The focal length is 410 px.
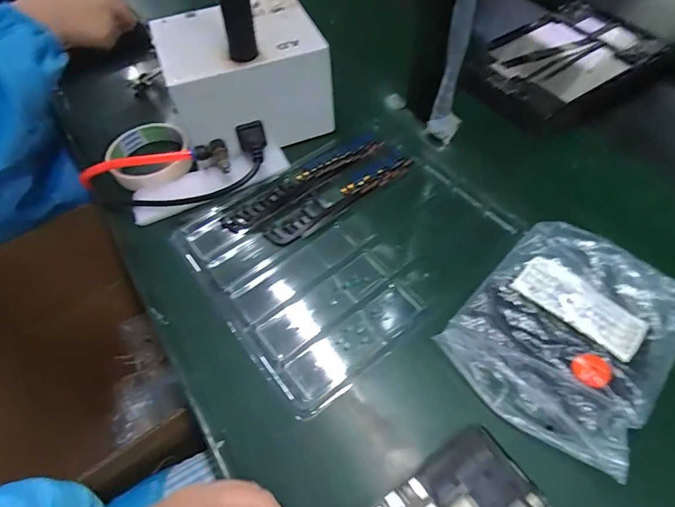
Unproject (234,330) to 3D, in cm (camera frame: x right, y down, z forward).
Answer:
(-8.3, 6.3, 33.6)

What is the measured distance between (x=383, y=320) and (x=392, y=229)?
0.09 meters

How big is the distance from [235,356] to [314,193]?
0.18m

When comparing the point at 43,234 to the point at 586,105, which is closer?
the point at 586,105

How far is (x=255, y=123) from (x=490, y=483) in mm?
375

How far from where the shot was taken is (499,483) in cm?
24.1

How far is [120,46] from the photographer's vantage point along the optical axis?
53.7 centimetres

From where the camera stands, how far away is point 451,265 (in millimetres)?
368

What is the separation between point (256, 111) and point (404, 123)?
17.0cm

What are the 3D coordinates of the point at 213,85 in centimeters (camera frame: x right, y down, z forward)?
(-11.3, -15.3, 38.1)

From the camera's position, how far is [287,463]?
293 millimetres

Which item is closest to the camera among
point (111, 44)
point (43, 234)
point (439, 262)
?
point (439, 262)

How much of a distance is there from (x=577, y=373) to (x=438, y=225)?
0.551 ft

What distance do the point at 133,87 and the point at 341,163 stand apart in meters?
0.31

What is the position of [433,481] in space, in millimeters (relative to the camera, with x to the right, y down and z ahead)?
(58, 138, 246)

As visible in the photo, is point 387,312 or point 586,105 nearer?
point 387,312

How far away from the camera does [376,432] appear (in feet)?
0.99

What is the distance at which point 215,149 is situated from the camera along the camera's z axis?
427 millimetres

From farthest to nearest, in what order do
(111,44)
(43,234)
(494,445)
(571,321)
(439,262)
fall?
1. (43,234)
2. (111,44)
3. (439,262)
4. (571,321)
5. (494,445)

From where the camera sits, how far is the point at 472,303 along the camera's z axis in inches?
13.63

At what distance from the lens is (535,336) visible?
1.063 ft

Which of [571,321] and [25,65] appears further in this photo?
[25,65]

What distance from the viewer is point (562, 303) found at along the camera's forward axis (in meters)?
0.33
